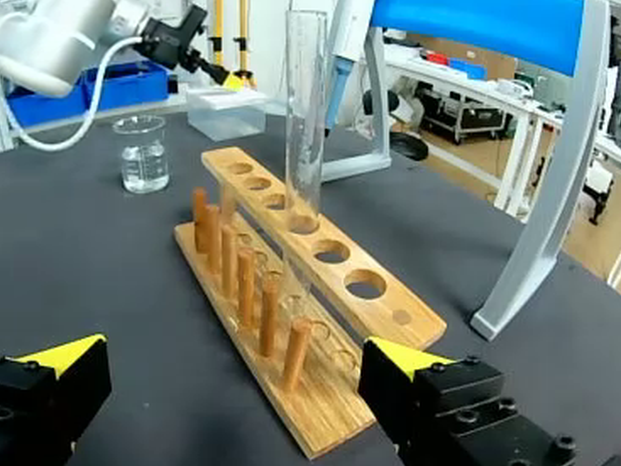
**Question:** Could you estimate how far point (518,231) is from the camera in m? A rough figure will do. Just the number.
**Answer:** 0.41

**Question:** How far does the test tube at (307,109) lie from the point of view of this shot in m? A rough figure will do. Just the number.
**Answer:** 0.17

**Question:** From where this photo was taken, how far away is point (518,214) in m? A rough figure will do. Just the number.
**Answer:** 2.09

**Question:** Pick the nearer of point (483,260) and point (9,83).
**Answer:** point (483,260)

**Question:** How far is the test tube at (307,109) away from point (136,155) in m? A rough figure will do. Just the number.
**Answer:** 0.28

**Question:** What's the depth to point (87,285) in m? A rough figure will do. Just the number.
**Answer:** 0.26

